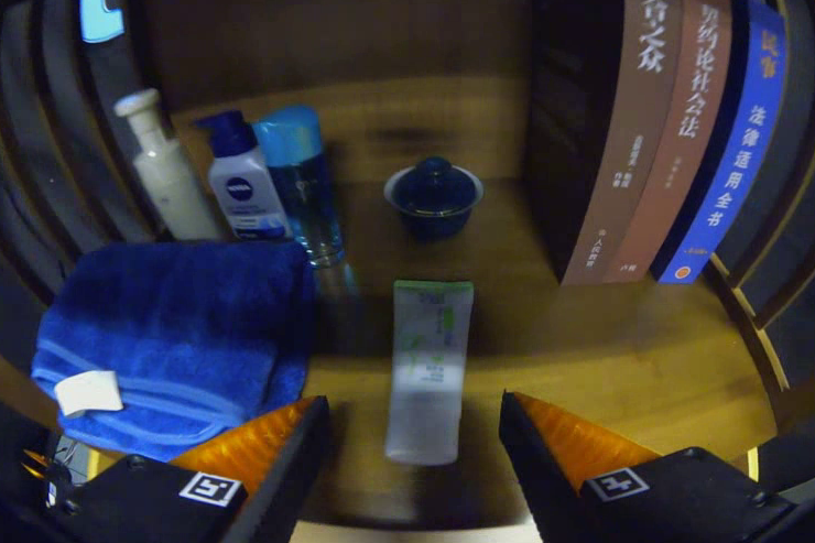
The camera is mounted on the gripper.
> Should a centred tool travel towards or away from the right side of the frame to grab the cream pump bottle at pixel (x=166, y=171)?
Away from.
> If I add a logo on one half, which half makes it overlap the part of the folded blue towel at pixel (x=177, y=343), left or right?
Left.
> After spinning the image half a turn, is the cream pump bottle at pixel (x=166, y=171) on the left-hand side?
No.
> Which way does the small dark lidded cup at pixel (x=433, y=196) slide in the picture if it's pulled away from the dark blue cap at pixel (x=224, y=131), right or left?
Right.
